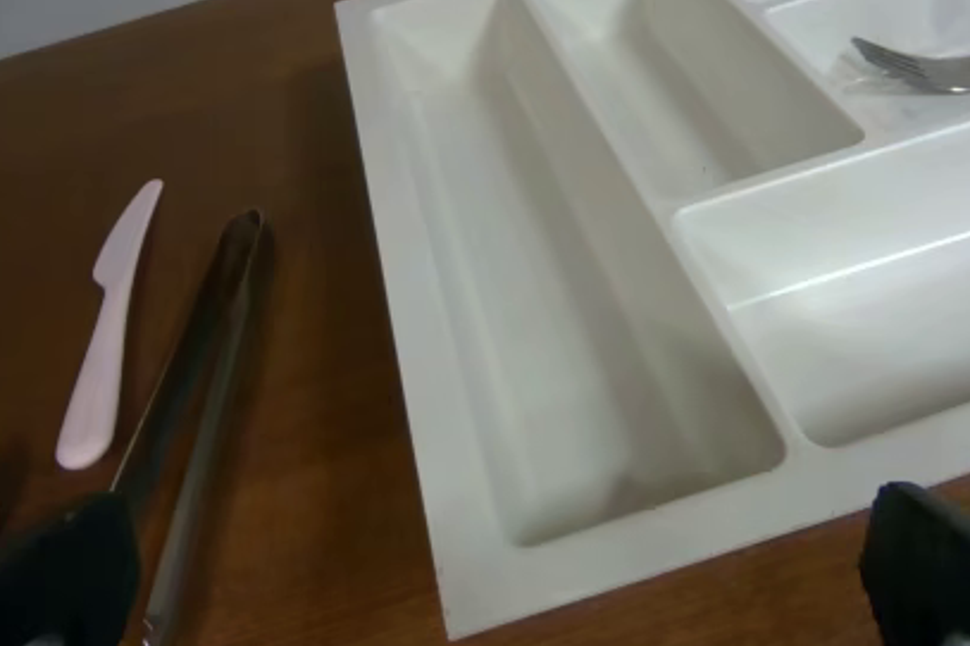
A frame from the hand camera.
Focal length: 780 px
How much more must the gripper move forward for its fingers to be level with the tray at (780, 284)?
175mm or so.
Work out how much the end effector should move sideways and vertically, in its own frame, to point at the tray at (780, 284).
Move 99mm to the right and 60mm down.
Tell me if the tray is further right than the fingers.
yes
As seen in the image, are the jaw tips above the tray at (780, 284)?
No.
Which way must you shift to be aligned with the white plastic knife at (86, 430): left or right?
Left, that's it.
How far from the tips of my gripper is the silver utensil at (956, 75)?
Approximately 347mm.
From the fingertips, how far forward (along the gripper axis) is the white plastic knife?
Estimated 162mm.
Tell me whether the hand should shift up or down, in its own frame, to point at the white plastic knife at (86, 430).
The gripper should go down.
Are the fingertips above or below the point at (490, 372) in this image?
In the image, the fingertips are below the point at (490, 372).
